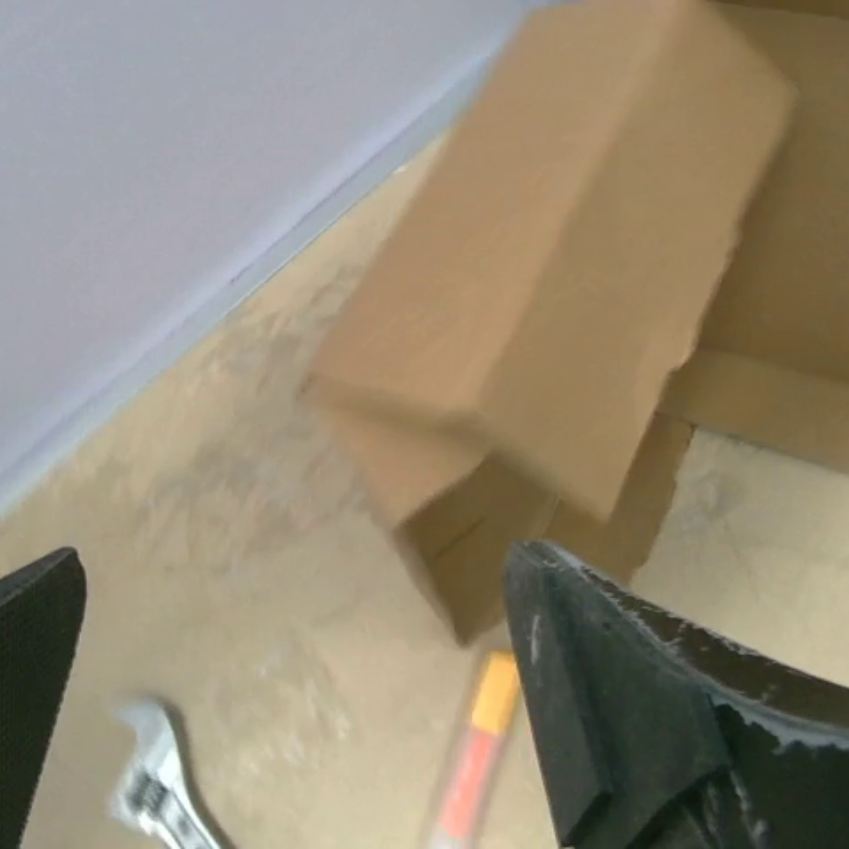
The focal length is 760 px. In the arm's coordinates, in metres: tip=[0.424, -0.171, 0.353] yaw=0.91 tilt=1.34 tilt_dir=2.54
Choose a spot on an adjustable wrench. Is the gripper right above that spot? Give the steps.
Adjustable wrench: at (154, 805)
Spot straight below the gripper: (447, 744)
Gap right in the image: about -0.172 m
Gap up in the image: about -0.033 m
Image right, in the arm's axes = (cos(yaw), sin(yaw)) = (cos(0.91), sin(0.91)) = (0.614, 0.790)
Image up, in the arm's axes = (-sin(yaw), cos(yaw)) = (-0.790, 0.614)
Move = gap right * image right + gap up * image up = -0.172 * (0.614, 0.790) + (-0.033) * (-0.790, 0.614) = (-0.080, -0.156) m
Target = tip + move = (0.424, -0.171) + (-0.080, -0.156) = (0.344, -0.327) m
Distance to move = sqrt((-0.080)^2 + (-0.156)^2) = 0.175 m
Lined up (within 0.02 m)? 0.175 >= 0.02, so no
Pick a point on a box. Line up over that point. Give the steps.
Box: at (513, 390)
Spot straight below the gripper: (447, 744)
Gap right in the image: about 0.046 m
Gap up in the image: about 0.065 m
Image right, in the arm's axes = (cos(yaw), sin(yaw)) = (cos(0.91), sin(0.91)) = (0.614, 0.790)
Image up, in the arm's axes = (-sin(yaw), cos(yaw)) = (-0.790, 0.614)
Move = gap right * image right + gap up * image up = 0.046 * (0.614, 0.790) + 0.065 * (-0.790, 0.614) = (-0.023, 0.076) m
Target = tip + move = (0.424, -0.171) + (-0.023, 0.076) = (0.401, -0.095) m
Distance to move = sqrt((-0.023)^2 + 0.076^2) = 0.079 m
Lined up before moving (within 0.02 m)? 0.079 >= 0.02, so no
